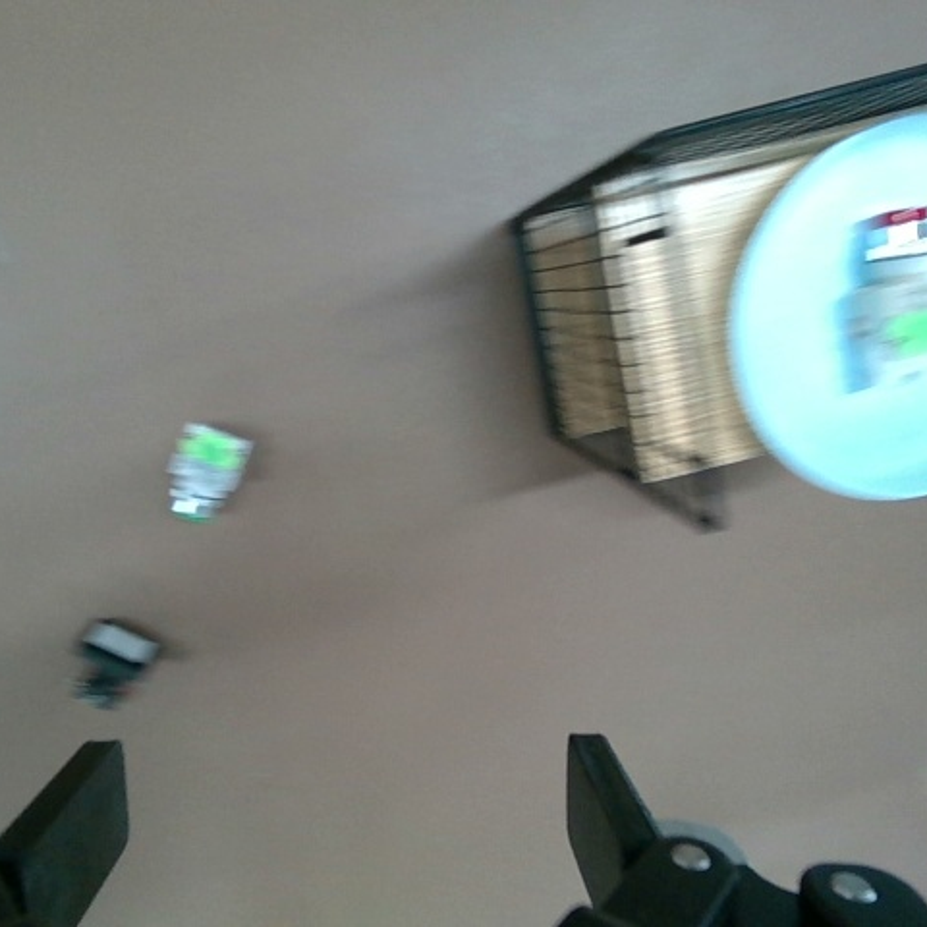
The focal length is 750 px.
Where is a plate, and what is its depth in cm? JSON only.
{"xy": [914, 435], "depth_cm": 38.7}
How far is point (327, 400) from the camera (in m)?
0.528
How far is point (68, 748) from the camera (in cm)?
57.5
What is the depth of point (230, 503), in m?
0.540
